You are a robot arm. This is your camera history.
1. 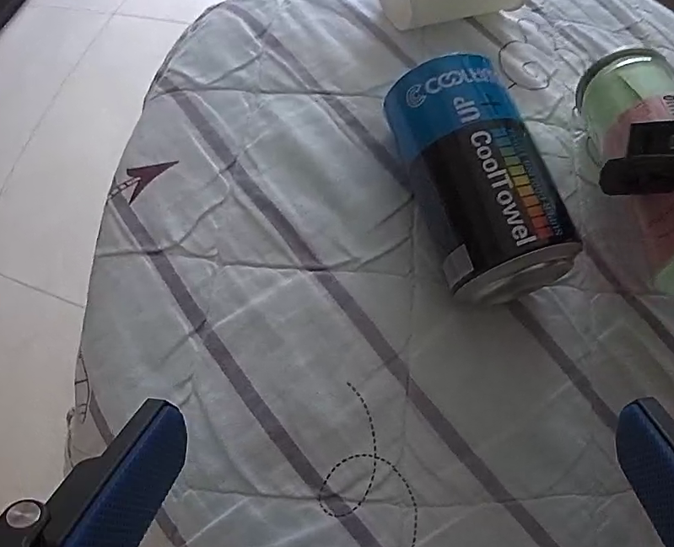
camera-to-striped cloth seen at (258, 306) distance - 10 inches
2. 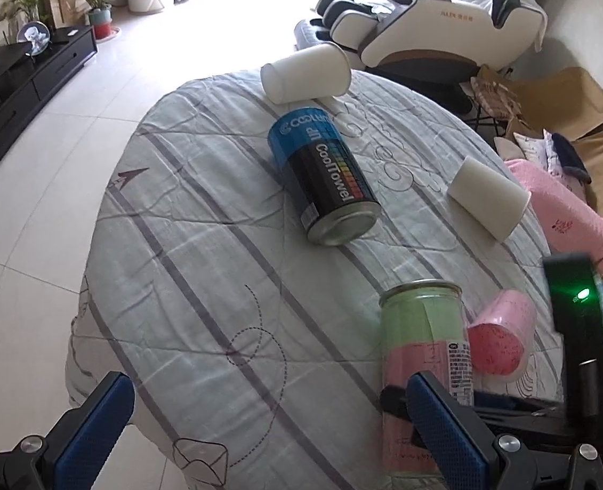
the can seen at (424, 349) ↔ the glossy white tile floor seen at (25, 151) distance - 64 inches
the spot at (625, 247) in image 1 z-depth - 11 inches
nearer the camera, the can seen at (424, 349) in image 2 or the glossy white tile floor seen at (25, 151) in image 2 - The can
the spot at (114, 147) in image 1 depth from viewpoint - 43 inches
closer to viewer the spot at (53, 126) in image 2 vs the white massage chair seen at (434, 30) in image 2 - The spot at (53, 126) in image 2
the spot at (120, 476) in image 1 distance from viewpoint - 3 inches
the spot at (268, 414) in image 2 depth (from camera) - 8 inches
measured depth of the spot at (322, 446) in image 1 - 9 inches
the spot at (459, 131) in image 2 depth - 17 inches
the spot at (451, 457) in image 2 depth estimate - 3 inches
